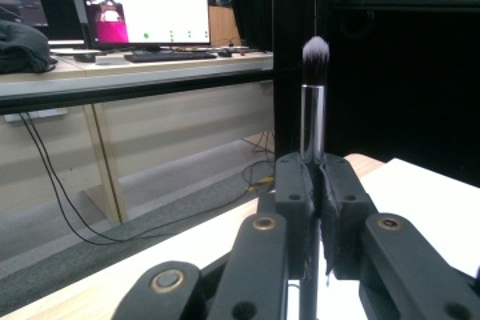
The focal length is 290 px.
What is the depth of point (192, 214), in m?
1.55
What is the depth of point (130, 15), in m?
1.39
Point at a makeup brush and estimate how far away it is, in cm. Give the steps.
Pixel: (315, 50)
Endpoints: (312, 163), (316, 36)
Size in the image = √((316 - 312)² + (163 - 36)²) = 127 px
Physical size ≈ 4.1 cm
Depth = focal length × physical size / size in the image = 290 × 4.1 / 127 = 9.4 cm
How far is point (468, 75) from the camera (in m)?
1.05
